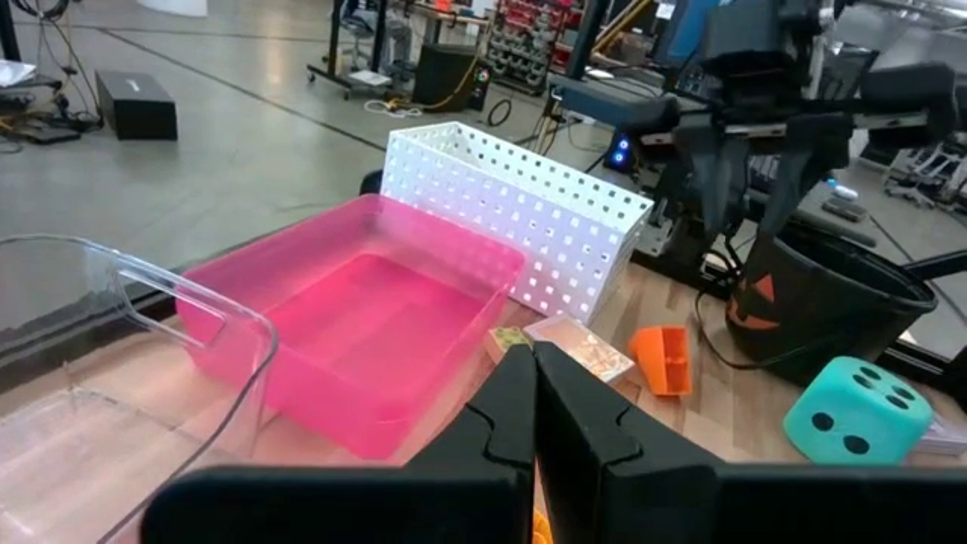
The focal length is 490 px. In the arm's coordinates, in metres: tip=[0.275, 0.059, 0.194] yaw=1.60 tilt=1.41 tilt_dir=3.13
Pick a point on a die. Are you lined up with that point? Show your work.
Die: at (857, 420)
Spot straight below the gripper: below the picture
Gap right in the picture ≈ 0.342 m
Gap up in the picture ≈ 0.208 m
Picture right, in the arm's axes = (cos(yaw), sin(yaw)) = (cos(1.60), sin(1.60)) = (-0.029, 1.000)
Picture up, in the arm's axes = (-sin(yaw), cos(yaw)) = (-1.000, -0.029)
Move = gap right × picture right + gap up × picture up = 0.342 × (-0.029, 1.000) + 0.208 × (-1.000, -0.029) = (-0.218, 0.336) m
New position = tip + move = (0.275, 0.059) + (-0.218, 0.336) = (0.057, 0.395) m
Distance to move = √((-0.218)² + 0.336²) = 0.401 m
Lined up (within 0.02 m)? 0.401 ≥ 0.02, so no
